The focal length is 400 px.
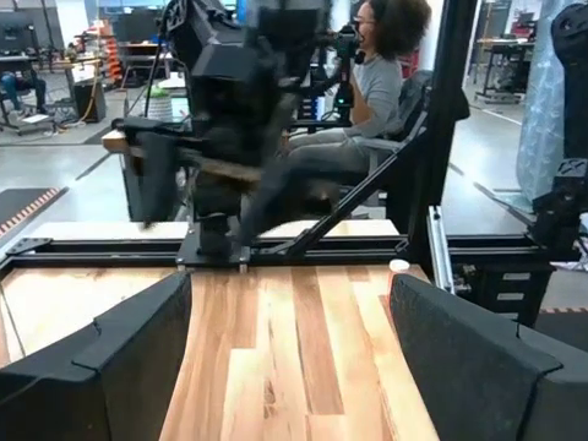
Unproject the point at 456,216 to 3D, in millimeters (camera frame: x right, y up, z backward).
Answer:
(1116, 29, -2831)

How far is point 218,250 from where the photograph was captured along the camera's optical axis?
693 mm

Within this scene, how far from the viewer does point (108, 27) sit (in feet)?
15.781

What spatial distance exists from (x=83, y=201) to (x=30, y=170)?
3.915ft

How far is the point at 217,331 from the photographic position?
546mm

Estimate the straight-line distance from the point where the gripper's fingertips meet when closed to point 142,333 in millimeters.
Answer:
50

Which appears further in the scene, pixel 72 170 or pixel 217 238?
pixel 72 170

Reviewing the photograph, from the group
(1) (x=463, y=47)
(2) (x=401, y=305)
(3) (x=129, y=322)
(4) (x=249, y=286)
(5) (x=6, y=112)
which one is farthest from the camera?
(5) (x=6, y=112)

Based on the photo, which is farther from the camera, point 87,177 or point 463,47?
point 87,177

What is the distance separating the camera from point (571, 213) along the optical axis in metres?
0.692

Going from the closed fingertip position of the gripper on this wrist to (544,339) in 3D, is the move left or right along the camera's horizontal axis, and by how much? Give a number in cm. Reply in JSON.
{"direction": "right", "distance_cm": 4.2}

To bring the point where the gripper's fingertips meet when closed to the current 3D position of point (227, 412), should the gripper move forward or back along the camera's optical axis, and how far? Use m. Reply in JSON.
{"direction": "forward", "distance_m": 0.318}

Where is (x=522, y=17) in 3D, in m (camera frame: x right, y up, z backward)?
(2.743, 2.444, -4.980)

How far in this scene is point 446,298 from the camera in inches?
3.56

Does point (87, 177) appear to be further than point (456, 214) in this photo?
Yes

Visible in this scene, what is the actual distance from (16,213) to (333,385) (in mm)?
3180

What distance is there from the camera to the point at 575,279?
2194 millimetres

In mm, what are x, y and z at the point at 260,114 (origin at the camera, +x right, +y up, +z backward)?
(-26, 82, -306)

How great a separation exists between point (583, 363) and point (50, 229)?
900mm

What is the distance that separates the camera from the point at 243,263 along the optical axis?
26.90 inches

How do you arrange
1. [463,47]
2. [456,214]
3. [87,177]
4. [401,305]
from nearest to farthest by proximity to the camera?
[401,305]
[463,47]
[456,214]
[87,177]

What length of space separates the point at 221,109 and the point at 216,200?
341 millimetres

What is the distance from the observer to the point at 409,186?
0.711m

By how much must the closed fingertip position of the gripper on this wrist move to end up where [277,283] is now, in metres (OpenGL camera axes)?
(-0.030, -0.085, -0.547)

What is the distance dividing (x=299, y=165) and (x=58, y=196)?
3426 millimetres

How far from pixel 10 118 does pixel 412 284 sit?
6.154 meters

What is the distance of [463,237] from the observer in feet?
2.505
